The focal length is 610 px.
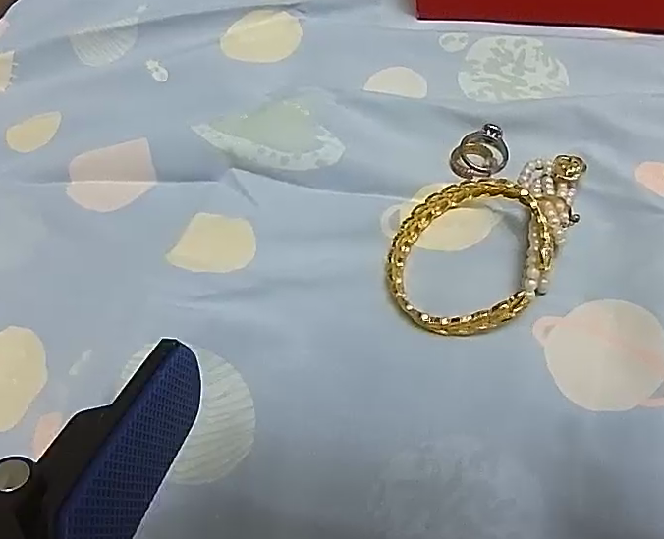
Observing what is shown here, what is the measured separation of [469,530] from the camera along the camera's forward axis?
0.162 metres

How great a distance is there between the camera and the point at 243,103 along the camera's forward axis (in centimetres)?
28.0

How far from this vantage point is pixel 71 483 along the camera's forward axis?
78 mm

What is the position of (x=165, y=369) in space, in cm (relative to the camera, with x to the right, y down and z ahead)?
(-3.0, 1.8, 10.6)

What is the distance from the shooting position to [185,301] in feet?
0.718

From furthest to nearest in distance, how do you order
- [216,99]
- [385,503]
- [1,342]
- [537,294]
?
[216,99] > [1,342] > [537,294] > [385,503]

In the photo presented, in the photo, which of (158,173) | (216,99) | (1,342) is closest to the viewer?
(1,342)

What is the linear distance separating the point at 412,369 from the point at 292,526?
0.063 meters

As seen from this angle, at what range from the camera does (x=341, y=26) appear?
0.995 feet

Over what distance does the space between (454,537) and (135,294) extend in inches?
5.68

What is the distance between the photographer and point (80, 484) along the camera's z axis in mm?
78

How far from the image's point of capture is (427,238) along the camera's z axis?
22.0 cm

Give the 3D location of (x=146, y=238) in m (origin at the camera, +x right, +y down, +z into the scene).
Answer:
(-0.077, -0.011, 0.243)

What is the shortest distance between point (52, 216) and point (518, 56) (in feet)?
0.759

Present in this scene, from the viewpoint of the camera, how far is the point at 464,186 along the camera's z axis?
0.737ft

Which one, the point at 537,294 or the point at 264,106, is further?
the point at 264,106

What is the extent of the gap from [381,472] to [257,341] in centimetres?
6.2

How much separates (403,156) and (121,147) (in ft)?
0.436

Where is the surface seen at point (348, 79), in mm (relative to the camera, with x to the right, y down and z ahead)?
(6, -89, 278)

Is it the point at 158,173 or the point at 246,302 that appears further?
the point at 158,173

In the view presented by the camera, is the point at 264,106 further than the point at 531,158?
Yes

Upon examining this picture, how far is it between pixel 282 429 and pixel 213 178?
114 mm

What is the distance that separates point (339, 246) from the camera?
0.734ft
